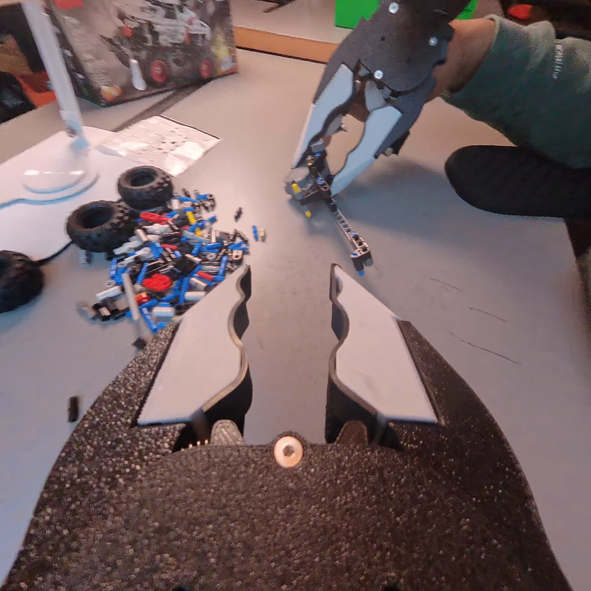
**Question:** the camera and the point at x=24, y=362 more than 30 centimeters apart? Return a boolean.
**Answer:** false

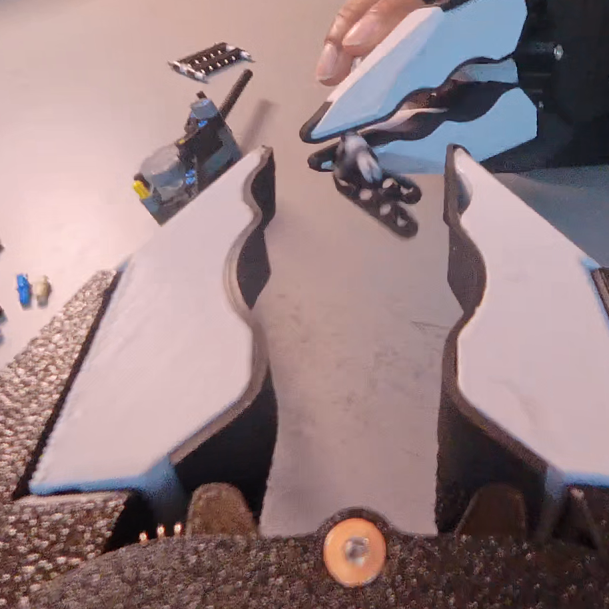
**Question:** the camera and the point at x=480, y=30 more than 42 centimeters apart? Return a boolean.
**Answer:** false

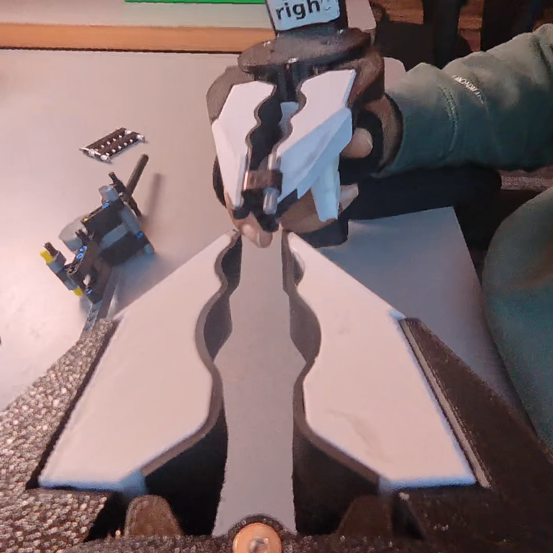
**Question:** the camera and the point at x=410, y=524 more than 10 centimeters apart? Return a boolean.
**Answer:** false

